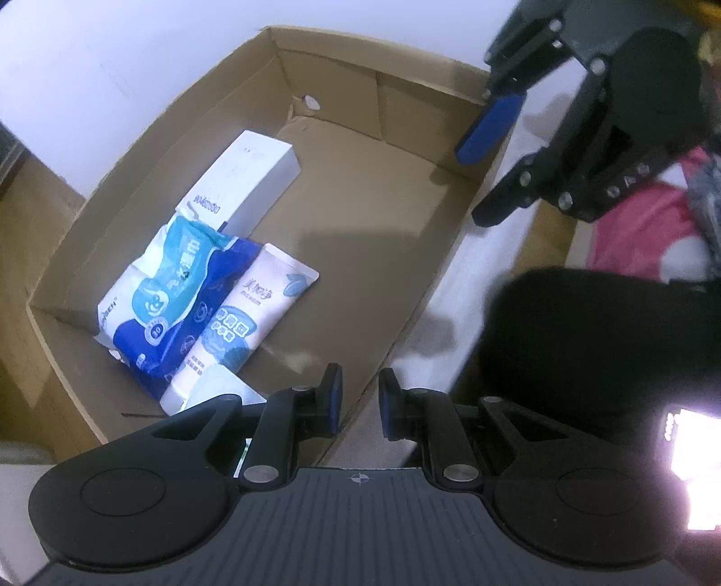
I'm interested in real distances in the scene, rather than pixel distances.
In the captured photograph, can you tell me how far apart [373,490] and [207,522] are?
0.032 meters

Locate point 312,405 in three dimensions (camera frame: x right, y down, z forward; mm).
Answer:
(-18, 31, 115)

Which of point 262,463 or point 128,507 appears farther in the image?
point 262,463

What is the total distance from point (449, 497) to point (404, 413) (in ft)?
0.171

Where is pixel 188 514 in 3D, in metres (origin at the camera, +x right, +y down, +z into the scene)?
(-0.031, 0.036, 0.048)

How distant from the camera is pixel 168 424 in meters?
0.079

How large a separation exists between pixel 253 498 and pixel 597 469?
0.072 metres

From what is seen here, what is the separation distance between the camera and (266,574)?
0.039m

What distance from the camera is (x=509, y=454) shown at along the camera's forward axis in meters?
0.072

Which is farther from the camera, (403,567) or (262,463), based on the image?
(262,463)

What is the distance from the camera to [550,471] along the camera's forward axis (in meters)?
0.060

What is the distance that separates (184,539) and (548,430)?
87 millimetres

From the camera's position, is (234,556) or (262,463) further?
(262,463)

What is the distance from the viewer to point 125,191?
0.224 metres

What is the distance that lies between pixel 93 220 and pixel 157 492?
0.852 feet

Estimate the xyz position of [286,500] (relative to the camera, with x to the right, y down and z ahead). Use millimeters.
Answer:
(-14, 35, 57)

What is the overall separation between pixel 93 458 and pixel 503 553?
8.6cm

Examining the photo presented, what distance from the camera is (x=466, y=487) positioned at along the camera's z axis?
0.201ft

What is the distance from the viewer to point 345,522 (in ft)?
0.172

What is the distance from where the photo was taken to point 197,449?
0.069 metres

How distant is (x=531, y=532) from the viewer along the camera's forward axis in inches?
1.78
